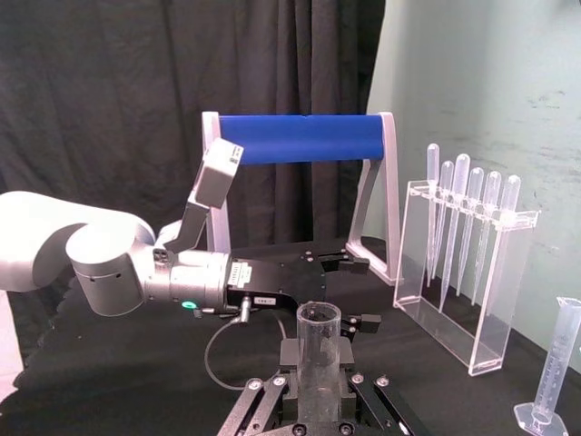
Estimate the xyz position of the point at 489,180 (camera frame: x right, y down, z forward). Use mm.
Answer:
(205, -46, 371)

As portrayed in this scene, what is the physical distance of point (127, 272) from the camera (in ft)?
1.074

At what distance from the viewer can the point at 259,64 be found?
1008 mm

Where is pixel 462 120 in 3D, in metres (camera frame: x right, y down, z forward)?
(0.424, -0.261, 0.894)

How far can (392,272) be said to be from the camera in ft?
1.933

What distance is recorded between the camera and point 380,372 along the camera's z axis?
40.4cm

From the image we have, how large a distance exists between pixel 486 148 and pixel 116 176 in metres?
1.031

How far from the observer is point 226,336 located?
18.55 inches

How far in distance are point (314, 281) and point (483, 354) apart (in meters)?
0.214

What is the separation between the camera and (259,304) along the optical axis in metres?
0.349

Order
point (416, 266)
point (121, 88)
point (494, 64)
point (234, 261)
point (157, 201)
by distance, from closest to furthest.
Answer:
point (234, 261)
point (416, 266)
point (494, 64)
point (121, 88)
point (157, 201)

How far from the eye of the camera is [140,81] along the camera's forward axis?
102.0 cm

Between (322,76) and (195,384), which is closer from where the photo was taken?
(195,384)

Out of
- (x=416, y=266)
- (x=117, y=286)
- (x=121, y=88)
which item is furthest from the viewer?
(x=121, y=88)

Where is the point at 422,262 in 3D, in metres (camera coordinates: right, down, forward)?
(0.188, 0.057, 0.521)

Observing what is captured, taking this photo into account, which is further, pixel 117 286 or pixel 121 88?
pixel 121 88

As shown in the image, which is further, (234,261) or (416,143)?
(416,143)

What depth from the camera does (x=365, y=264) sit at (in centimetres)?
39.0

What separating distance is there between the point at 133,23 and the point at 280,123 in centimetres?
74.8

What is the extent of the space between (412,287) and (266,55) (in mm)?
769

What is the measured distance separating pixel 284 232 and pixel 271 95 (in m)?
0.396

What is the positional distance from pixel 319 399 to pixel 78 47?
117.7 centimetres

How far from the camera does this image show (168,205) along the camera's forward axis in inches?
44.93
